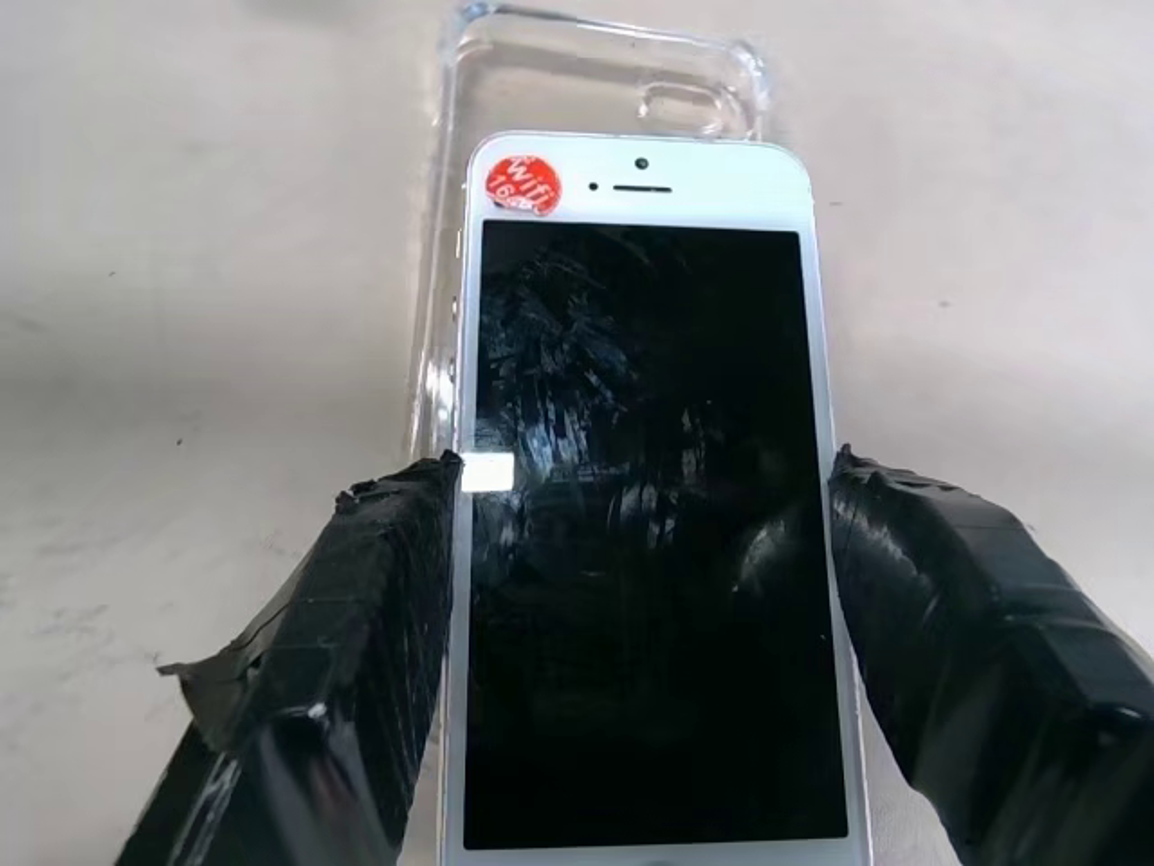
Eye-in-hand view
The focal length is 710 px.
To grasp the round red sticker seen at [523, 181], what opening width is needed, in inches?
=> About 0.5 inches.
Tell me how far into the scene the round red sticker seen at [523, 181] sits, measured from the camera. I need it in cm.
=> It's 11.1 centimeters away.
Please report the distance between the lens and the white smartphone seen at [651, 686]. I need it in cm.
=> About 9.2 centimeters from the camera.
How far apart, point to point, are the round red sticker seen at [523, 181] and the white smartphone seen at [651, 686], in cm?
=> About 7.7 centimeters apart.
